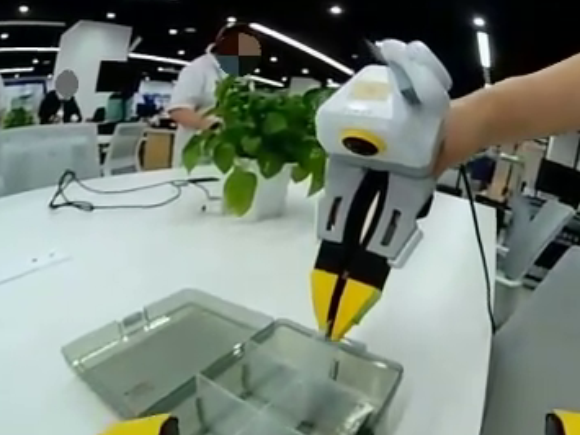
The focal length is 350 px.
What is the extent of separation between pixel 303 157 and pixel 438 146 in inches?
19.64

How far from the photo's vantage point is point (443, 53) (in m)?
4.309

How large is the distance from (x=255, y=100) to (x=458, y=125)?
536 millimetres

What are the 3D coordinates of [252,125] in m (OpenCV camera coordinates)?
(-0.080, -0.187, 0.681)

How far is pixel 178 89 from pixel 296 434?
5.416 feet

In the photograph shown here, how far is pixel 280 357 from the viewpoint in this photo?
278 millimetres

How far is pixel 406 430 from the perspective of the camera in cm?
21.8

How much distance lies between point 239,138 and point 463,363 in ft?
1.859

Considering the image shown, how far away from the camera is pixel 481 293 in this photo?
1.612 feet

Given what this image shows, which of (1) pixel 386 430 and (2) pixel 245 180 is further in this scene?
(2) pixel 245 180

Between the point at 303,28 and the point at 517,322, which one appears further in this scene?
the point at 303,28

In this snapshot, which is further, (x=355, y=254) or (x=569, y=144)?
(x=569, y=144)

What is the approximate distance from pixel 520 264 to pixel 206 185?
3.858 ft

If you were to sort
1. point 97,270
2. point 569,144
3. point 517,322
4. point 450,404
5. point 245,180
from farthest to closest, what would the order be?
1. point 569,144
2. point 245,180
3. point 97,270
4. point 517,322
5. point 450,404

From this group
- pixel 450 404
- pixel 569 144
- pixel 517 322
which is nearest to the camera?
pixel 450 404

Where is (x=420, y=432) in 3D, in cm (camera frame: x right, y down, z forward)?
(9.6, 16.6, 21.4)

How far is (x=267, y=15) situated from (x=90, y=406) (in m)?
5.316

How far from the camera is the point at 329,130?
200 millimetres

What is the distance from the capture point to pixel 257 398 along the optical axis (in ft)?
0.805

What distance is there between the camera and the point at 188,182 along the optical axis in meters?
1.060

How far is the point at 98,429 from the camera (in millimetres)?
188

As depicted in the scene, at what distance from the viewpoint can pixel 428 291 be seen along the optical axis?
1.574 feet

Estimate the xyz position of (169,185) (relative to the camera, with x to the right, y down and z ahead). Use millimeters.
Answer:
(-373, -105, 1011)
